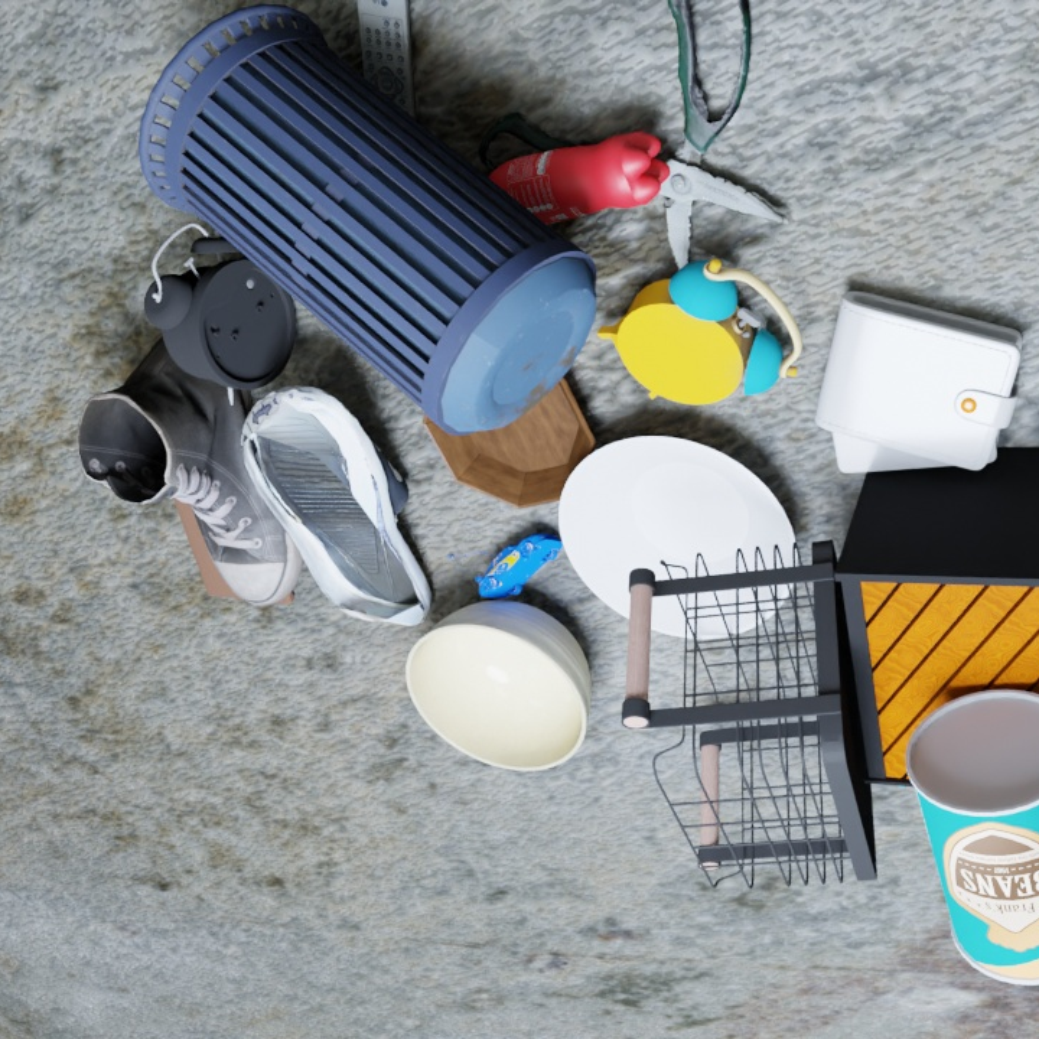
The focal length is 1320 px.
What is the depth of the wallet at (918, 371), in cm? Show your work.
Endpoints: (822, 381), (1016, 381)
Actual span ~ 12.1 cm
Apparent span = 1016 - 822 = 194 px
Depth = focal length * actual span / apparent span = 1320 * 12.1 / 194 = 82.3 cm
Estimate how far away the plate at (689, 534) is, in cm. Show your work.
Endpoints: (561, 537), (796, 537)
Actual span ~ 16.8 cm
Apparent span = 796 - 561 = 235 px
Depth = focal length * actual span / apparent span = 1320 * 16.8 / 235 = 94.4 cm
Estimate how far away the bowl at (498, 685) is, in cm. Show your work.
Endpoints: (406, 685), (591, 685)
Actual span ~ 14.7 cm
Apparent span = 591 - 406 = 185 px
Depth = focal length * actual span / apparent span = 1320 * 14.7 / 185 = 104.9 cm
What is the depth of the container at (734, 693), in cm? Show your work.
Endpoints: (821, 541), (821, 881)
Actual span ~ 23.1 cm
Apparent span = 881 - 541 = 340 px
Depth = focal length * actual span / apparent span = 1320 * 23.1 / 340 = 89.7 cm
